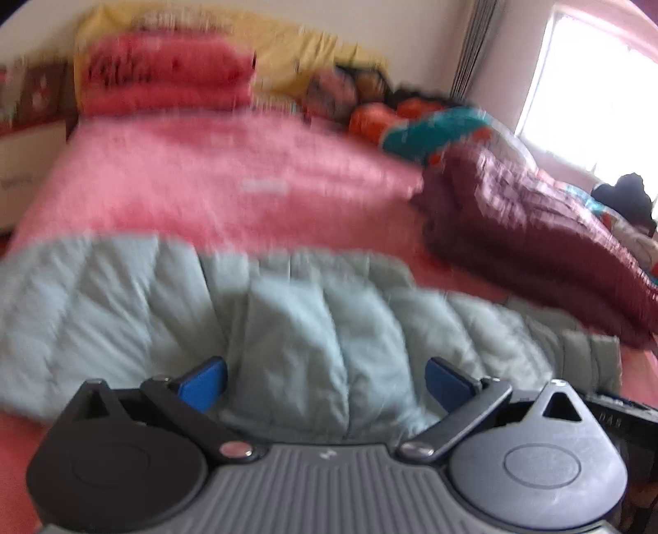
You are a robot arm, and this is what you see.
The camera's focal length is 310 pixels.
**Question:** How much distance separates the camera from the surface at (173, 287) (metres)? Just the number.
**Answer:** 0.160

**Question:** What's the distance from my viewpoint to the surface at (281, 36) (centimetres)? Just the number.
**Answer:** 117.9

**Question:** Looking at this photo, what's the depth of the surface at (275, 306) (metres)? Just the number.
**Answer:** 0.139

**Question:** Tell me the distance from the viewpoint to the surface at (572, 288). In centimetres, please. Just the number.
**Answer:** 31.4

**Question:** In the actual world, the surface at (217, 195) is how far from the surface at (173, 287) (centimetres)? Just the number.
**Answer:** 25.0

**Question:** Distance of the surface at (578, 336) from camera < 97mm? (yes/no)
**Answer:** no

